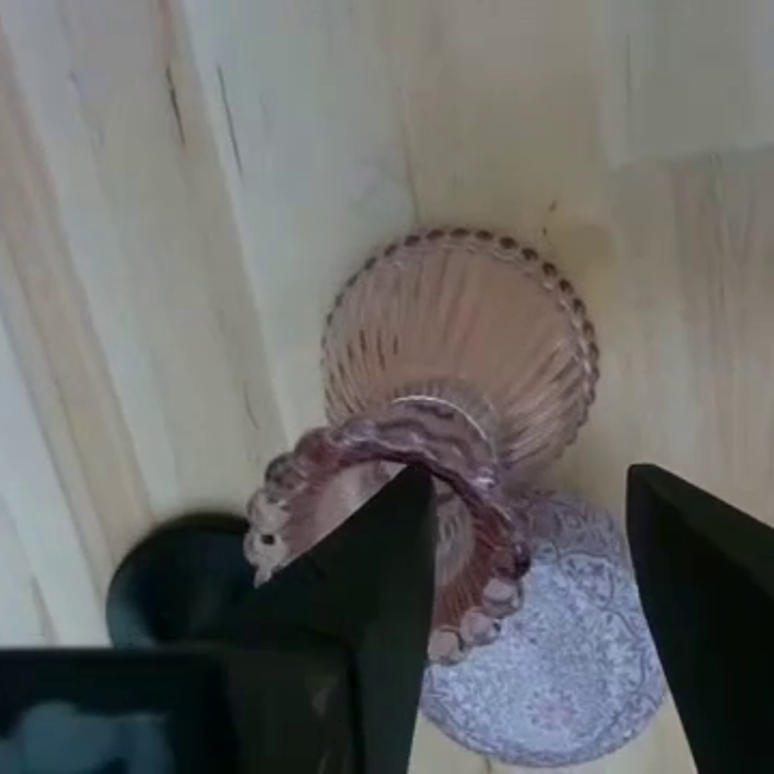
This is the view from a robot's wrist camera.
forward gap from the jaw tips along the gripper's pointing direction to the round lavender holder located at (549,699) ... 4 cm.
